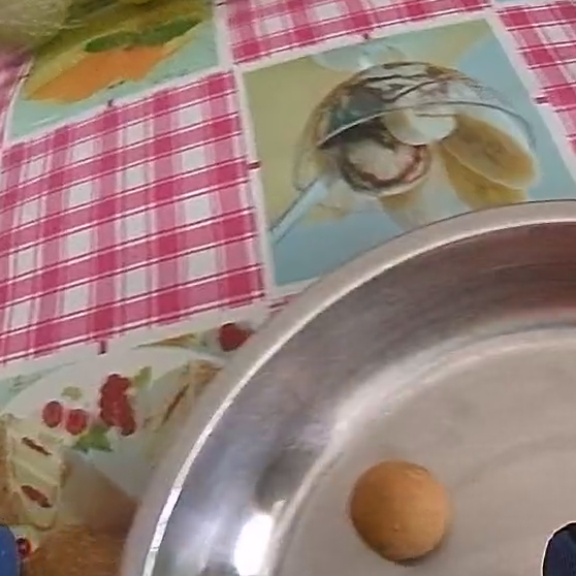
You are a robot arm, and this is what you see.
Input: width of the tan round fruit at (x=398, y=506)? Roughly is fine.
Output: Looks like 0.03 m.
Input: So how far away from us is the metal plate at (x=531, y=352) in this picture? Roughly is fine.
Output: It's 0.18 m away.
